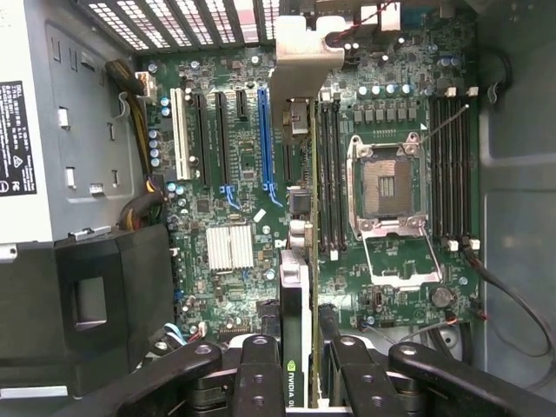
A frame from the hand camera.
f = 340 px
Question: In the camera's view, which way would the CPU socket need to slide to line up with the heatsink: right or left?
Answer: Left.

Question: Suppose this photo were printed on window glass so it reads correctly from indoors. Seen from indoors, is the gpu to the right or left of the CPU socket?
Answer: Left.

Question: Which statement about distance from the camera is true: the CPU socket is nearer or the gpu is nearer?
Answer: The gpu is nearer.

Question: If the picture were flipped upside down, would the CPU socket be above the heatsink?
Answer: No.

